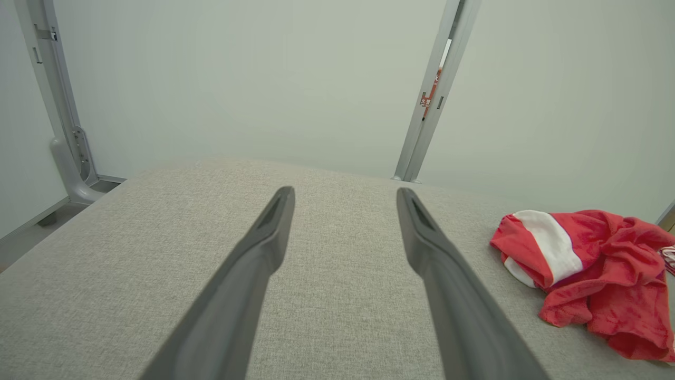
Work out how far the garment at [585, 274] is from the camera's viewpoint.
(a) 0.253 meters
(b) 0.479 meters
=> (a)
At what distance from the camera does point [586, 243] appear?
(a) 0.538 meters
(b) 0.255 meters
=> (b)
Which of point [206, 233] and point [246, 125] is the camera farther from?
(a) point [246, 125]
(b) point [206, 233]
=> (a)
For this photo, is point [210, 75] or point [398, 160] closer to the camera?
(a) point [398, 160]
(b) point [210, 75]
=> (b)
